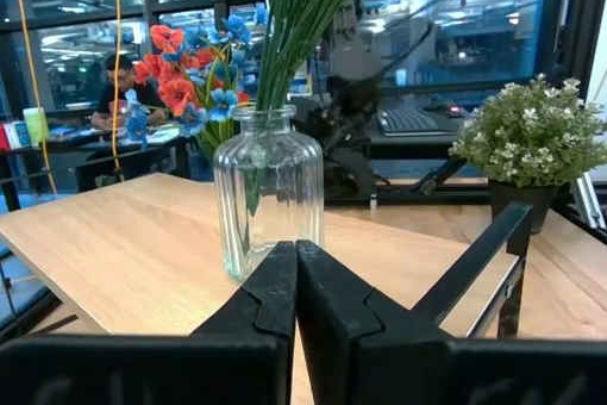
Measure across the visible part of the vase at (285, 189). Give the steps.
Physical size ≈ 6.0 cm
Endpoints: (218, 197), (323, 186)
Apparent size = √((323 - 218)² + (197 - 186)²) = 106 px
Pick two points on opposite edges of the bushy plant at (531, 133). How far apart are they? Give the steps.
Physical size ≈ 14.6 cm
Endpoints: (530, 84), (534, 185)
Apparent size = √((534 - 530)² + (185 - 84)²) = 101 px
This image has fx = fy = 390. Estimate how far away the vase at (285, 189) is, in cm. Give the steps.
Distance = focal length × physical size / apparent size = 390 × 6.0 / 106 = 22.1 cm
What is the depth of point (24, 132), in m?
2.173
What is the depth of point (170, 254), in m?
0.272
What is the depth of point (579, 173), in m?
0.502
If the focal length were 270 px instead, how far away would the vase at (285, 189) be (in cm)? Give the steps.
Distance = focal length × physical size / apparent size = 270 × 6.0 / 106 = 15.3 cm
